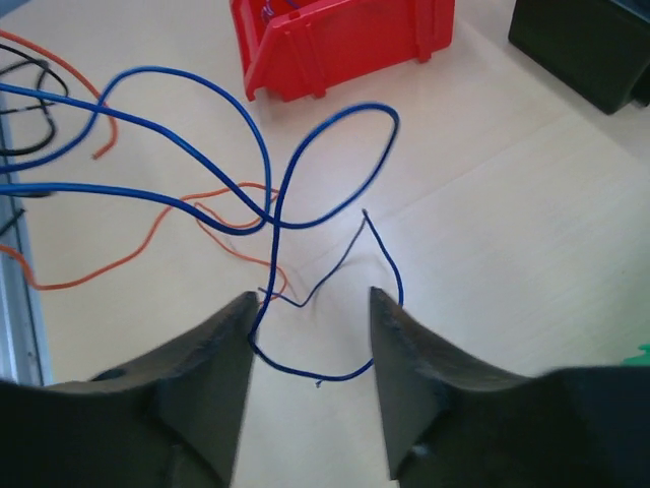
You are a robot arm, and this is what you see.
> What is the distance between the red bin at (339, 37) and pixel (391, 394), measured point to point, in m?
0.26 meters.
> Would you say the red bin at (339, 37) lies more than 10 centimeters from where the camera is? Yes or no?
Yes.
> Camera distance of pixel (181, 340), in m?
0.10 meters.
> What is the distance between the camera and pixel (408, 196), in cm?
29 centimeters.
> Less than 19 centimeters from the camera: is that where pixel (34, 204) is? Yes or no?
No.
